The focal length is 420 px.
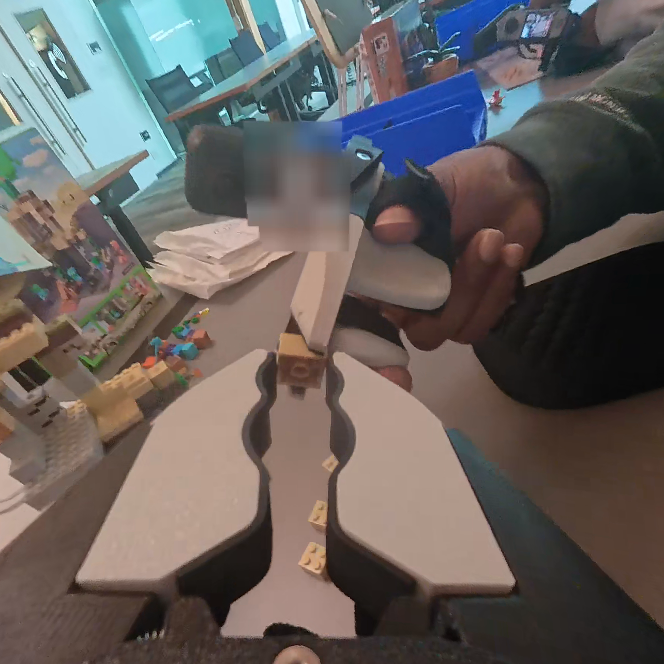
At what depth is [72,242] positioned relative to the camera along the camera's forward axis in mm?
564

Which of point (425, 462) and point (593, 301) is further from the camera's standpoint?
point (593, 301)

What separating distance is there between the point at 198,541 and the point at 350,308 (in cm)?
15.7

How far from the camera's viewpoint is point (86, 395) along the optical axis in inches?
11.55

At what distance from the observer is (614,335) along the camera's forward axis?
11.59 inches

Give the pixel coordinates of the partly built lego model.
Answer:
(23,390)

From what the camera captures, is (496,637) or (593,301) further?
(593,301)

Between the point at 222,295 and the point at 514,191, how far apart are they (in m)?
0.452

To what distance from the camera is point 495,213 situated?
229mm

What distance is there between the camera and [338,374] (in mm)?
114

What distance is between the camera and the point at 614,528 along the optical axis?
21.5cm

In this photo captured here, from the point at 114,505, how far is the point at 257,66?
13.716 ft

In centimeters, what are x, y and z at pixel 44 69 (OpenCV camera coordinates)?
(-317.9, -283.7, 478.8)

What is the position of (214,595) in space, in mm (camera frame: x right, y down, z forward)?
(-19, 44, 62)

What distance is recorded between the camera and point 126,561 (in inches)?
2.30

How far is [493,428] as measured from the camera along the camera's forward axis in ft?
0.941

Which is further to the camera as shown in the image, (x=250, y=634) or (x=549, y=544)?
(x=250, y=634)

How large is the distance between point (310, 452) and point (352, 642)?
0.917 feet
